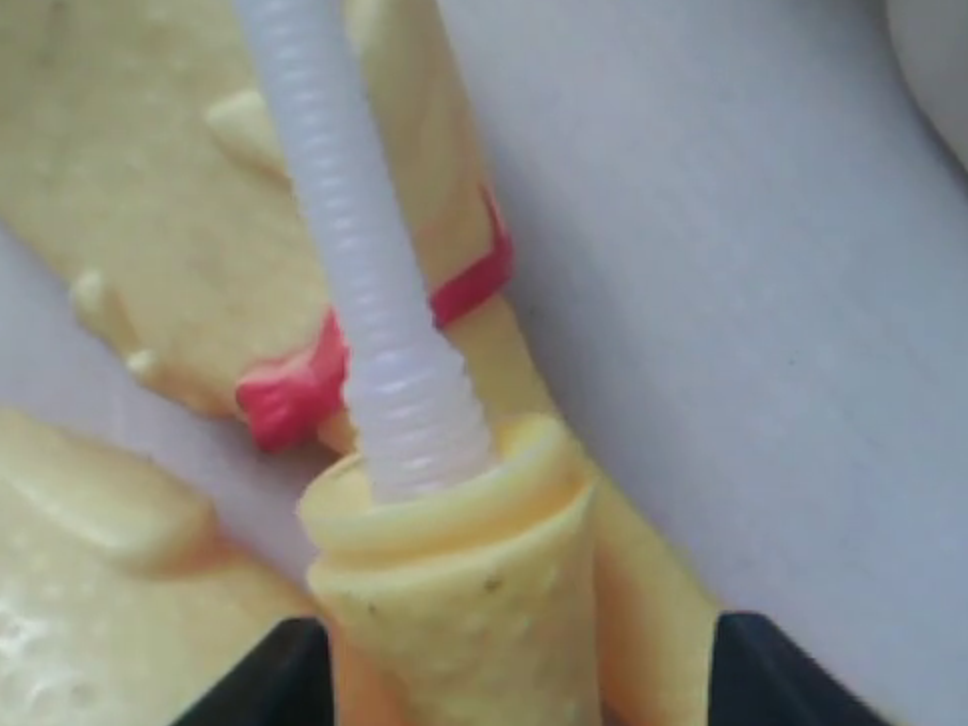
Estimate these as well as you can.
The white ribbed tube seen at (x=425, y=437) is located 33mm from the end effector's fingertips.
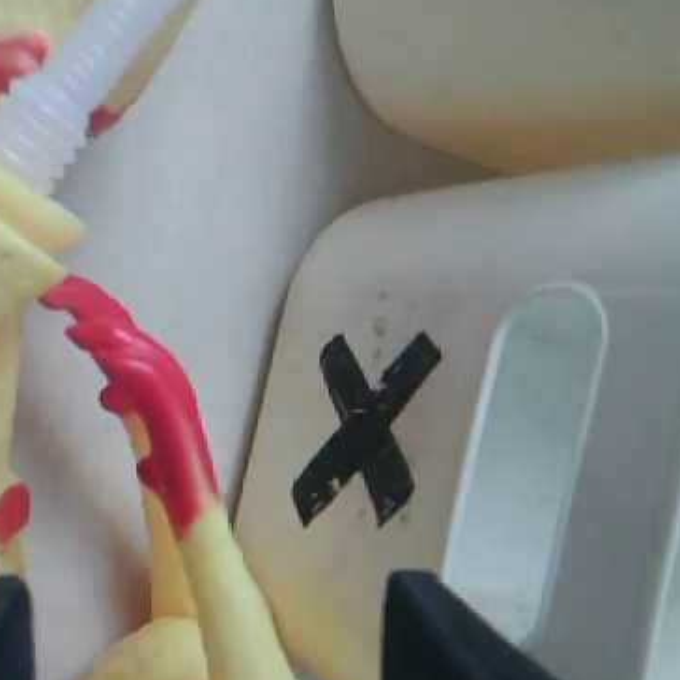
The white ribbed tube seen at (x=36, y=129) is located 99mm from the end effector's fingertips.
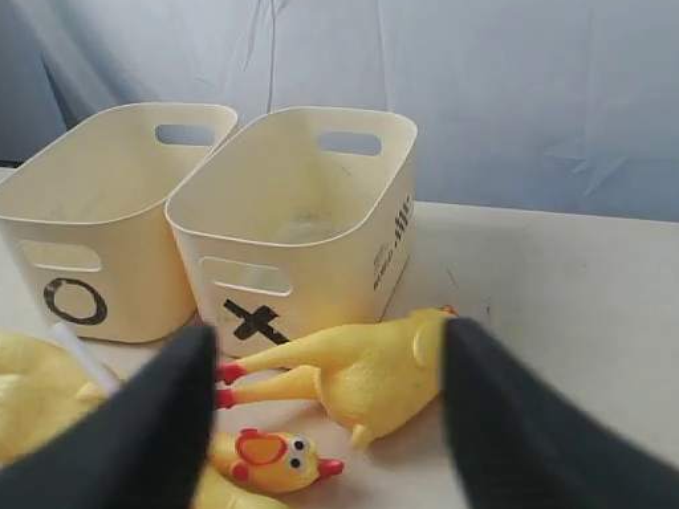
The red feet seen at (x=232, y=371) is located 360mm from the end effector's fingertips.
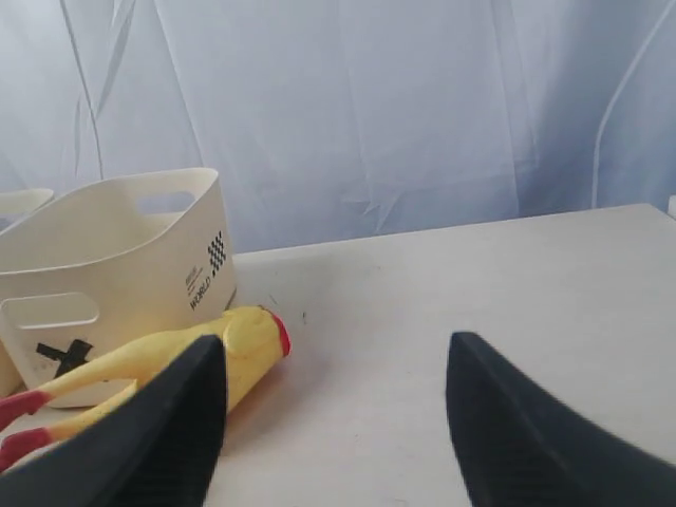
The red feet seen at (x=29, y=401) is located 325mm from the end effector's fingertips.
